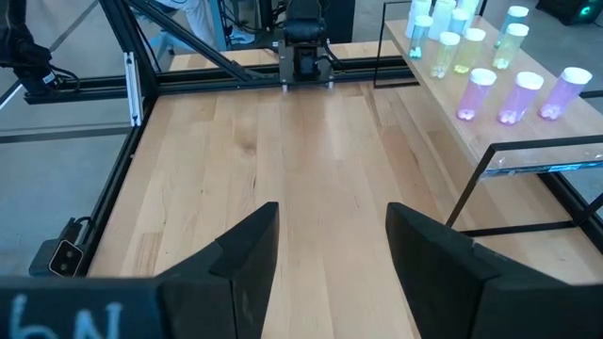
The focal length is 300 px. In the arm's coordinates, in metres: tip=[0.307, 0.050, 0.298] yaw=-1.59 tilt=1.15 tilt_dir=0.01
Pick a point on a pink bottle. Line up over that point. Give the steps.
Pink bottle: pixel (575, 78)
Going straight down, the gripper lands: below the image
Offset right in the image: about 0.302 m
Offset up in the image: about 0.255 m
Image right, in the arm's axes = (cos(yaw), sin(yaw)) = (cos(-1.59), sin(-1.59)) = (-0.019, -1.000)
Image up, in the arm's axes = (-sin(yaw), cos(yaw)) = (1.000, -0.019)
Move = offset right * image right + offset up * image up = 0.302 * (-0.019, -1.000) + 0.255 * (1.000, -0.019) = (0.249, -0.307) m
Goal = tip + move = (0.307, 0.050) + (0.249, -0.307) = (0.556, -0.257) m
Distance to move = sqrt(0.249^2 + (-0.307)^2) = 0.395 m
Lined up already (within 0.02 m)? 0.395 >= 0.02, so no
